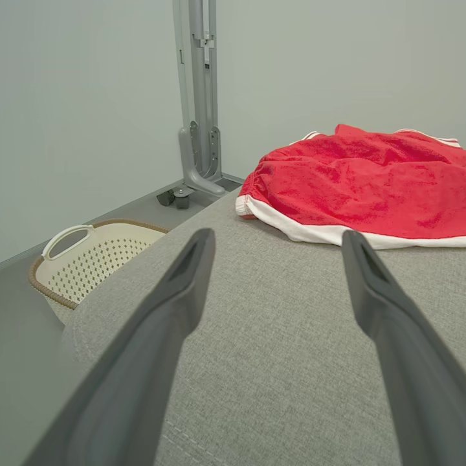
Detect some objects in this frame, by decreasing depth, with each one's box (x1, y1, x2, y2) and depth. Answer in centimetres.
gray metal frame: [173, 0, 243, 197]; 103.2 cm
white laundry basket: [28, 219, 168, 325]; 63.8 cm

